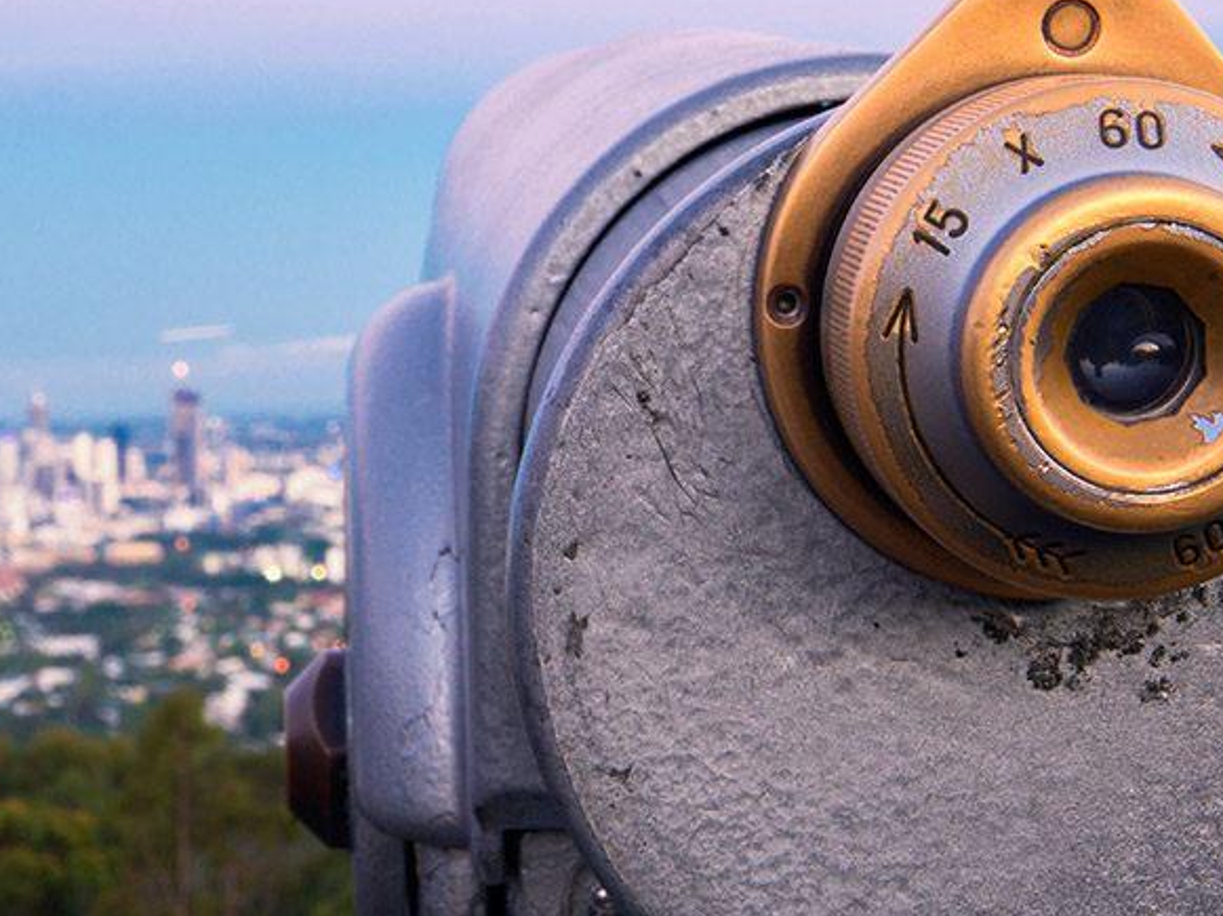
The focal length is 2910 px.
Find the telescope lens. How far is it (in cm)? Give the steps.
Position in the image: (1133, 350)
Endpoints: (1091, 405), (1177, 295)
Size in the image = sqrt((1177 - 1091)^2 + (405 - 295)^2) = 140 px
Physical size: about 1.9 cm
Distance = focal length * physical size / size in the image = 2910 * 1.9 / 140 = 39.5 cm
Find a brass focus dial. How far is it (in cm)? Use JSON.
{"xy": [1074, 316], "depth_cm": 39.6}
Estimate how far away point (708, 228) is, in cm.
43.2
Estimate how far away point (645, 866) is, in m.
0.445
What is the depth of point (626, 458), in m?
0.434
